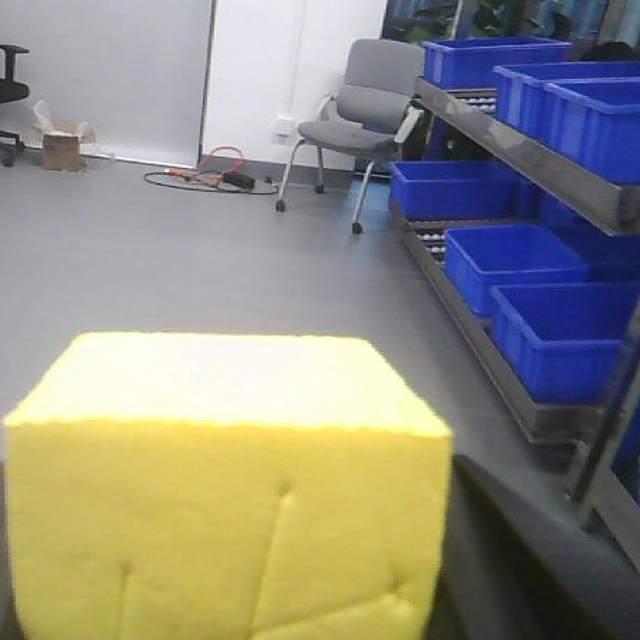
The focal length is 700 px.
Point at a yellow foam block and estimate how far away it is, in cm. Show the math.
Pixel: (223, 509)
Endpoints: (6, 503), (446, 503)
Size in pixels = 446 - 6 = 440 px
Real size ≈ 5.0 cm
Depth = focal length × real size / size in pixels = 700 × 5.0 / 440 = 8.0 cm
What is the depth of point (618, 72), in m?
1.929
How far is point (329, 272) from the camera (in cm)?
277.0
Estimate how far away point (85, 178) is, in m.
3.517
